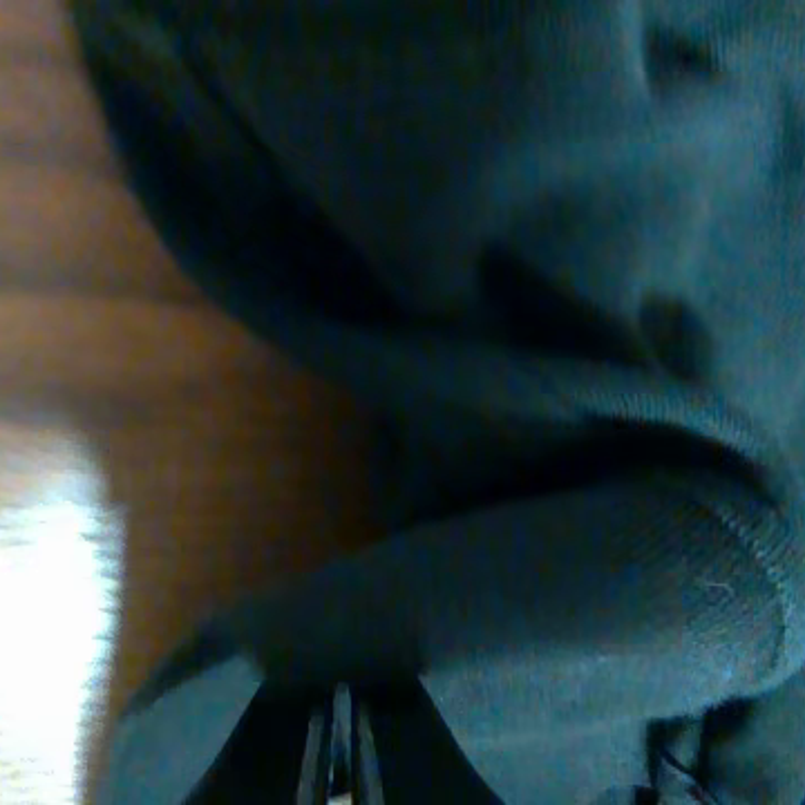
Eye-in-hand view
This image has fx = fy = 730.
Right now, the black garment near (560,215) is 7 cm from the gripper tips.
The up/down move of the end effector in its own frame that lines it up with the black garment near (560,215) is 5 cm up.
